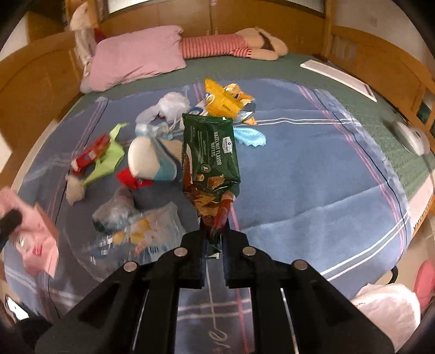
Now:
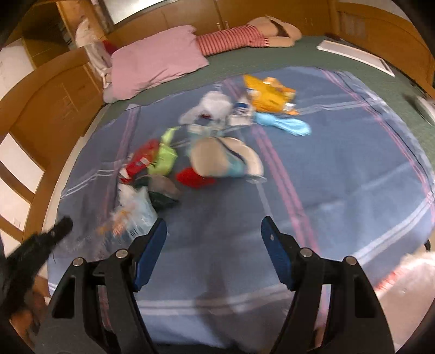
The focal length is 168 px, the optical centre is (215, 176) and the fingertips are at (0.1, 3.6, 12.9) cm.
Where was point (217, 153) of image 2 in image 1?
[149, 154]
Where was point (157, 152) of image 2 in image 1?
[106, 147]
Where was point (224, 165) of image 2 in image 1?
[153, 167]
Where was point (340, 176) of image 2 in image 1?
[292, 194]
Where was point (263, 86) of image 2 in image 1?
[220, 91]
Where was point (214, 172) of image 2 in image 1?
[142, 173]
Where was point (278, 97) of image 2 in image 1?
[232, 103]
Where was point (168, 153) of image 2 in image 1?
[115, 150]
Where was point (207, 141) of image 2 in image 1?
[143, 141]
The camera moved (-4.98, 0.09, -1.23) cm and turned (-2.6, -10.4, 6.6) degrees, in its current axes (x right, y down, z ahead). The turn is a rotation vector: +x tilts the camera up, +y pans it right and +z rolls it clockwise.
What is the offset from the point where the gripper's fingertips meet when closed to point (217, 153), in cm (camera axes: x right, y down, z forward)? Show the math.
In image 1: (149, 154)
Lens distortion: too large to triangulate
Depth by eye ≈ 20.4 cm
Right of the camera = (x - centre x) · depth / focal length = (217 - 215) · 20.4 / 168 = 0.2 cm
Down from the camera = (y - centre y) · depth / focal length = (153 - 176) · 20.4 / 168 = -2.8 cm
From the fingertips = (right, down, depth) - fingertips = (0.2, -2.8, 20.4) - (0.1, 3.6, 12.9) = (0.1, -6.4, 7.5) cm
Would closing now pinch that exact spot? no
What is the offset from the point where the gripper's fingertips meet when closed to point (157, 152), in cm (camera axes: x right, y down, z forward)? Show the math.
In image 1: (106, 147)
Lens distortion: too large to triangulate
Depth by eye ≈ 30.2 cm
Right of the camera ≈ -11.0 cm
Down from the camera ≈ -4.6 cm
From the fingertips = (right, down, depth) - fingertips = (-11.0, -4.6, 30.2) - (0.1, 3.6, 12.9) = (-11.1, -8.2, 17.3) cm
Would closing now pinch that exact spot? no
